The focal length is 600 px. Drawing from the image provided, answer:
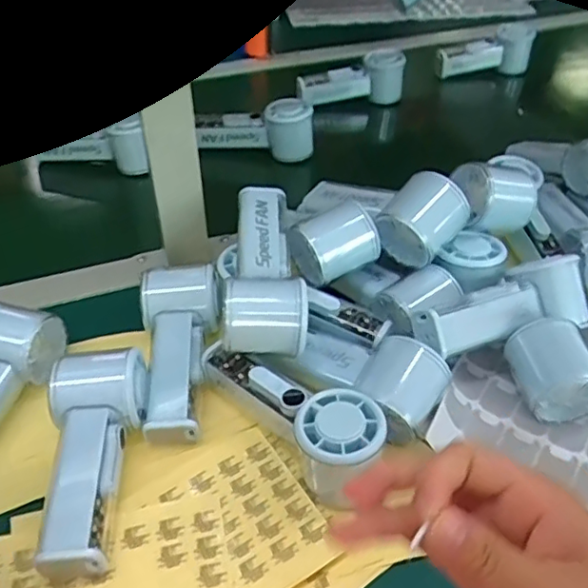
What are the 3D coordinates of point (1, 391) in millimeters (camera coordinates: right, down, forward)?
(-211, 70, 434)

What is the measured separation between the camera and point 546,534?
232 mm

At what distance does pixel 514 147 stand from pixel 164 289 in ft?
1.56

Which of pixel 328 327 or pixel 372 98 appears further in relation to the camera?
pixel 372 98

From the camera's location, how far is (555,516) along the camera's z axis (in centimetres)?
23.2

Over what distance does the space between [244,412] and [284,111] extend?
0.41m

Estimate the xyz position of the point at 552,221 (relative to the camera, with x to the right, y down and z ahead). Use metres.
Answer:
(0.259, -0.073, 0.601)

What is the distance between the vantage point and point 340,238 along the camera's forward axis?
0.48 metres

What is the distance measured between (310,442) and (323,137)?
616mm

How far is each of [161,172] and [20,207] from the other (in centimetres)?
70.4

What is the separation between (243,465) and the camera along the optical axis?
0.41 m

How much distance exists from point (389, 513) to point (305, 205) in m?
0.37

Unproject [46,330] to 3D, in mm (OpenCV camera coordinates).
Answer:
(-192, 28, 466)

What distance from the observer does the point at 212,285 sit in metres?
0.48

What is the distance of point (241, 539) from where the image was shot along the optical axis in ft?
1.22

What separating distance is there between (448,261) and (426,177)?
7.1 cm

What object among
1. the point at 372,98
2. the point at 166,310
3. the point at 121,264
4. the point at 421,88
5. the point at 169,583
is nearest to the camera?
the point at 169,583

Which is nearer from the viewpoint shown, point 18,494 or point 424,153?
point 18,494

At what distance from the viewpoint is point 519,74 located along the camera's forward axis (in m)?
0.98

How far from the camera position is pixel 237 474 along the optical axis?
40.7cm

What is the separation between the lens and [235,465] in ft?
1.35

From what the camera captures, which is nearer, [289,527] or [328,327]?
[289,527]

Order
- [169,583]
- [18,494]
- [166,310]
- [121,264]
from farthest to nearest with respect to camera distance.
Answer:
[121,264] → [166,310] → [18,494] → [169,583]
